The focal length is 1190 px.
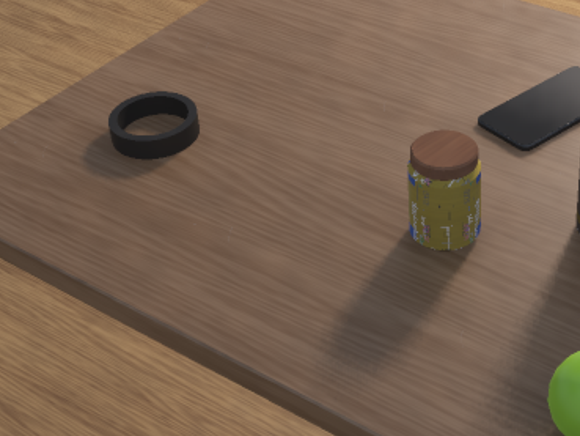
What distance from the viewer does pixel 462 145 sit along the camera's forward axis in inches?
42.21

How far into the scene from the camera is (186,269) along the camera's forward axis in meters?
1.122

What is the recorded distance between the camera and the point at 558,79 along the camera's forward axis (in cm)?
130.8

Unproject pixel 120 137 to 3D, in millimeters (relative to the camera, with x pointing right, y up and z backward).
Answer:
(-177, 84, -1262)

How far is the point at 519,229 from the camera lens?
3.694 feet

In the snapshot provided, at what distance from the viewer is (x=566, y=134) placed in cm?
123.9

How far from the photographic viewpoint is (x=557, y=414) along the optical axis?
0.895 meters

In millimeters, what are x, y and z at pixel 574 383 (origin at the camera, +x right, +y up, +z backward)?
(211, -122, -883)

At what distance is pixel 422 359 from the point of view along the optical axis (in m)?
1.006

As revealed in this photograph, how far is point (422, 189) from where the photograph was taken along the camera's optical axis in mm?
1070

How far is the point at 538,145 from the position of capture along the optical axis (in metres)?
1.224

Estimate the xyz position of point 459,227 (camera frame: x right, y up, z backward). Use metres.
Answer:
(0.155, -0.009, -1.088)
